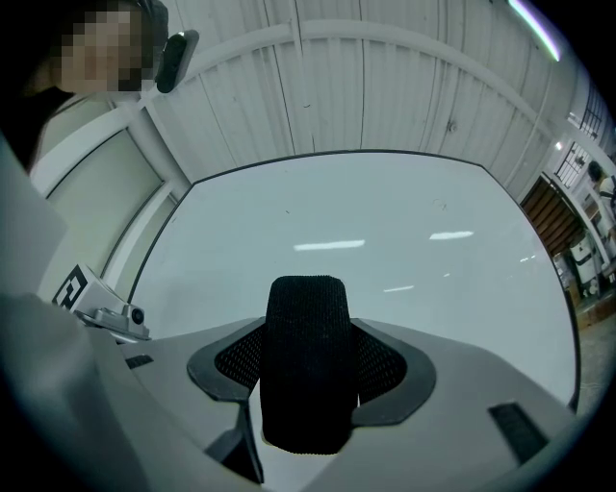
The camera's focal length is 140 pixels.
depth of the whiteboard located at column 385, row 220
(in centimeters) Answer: Approx. 26.3 centimeters
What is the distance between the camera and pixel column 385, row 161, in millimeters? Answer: Approx. 384 millimeters
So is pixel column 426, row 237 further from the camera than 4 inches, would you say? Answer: Yep
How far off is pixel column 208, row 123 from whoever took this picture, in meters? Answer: Approx. 1.085 meters
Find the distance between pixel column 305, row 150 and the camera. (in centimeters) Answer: Approx. 148.4 centimeters
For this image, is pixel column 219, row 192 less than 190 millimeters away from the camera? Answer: Nope
